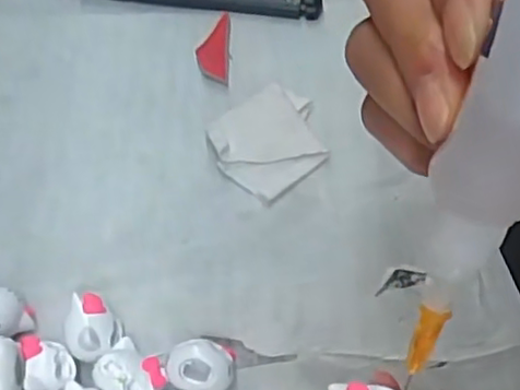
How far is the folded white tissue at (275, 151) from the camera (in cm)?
30.7
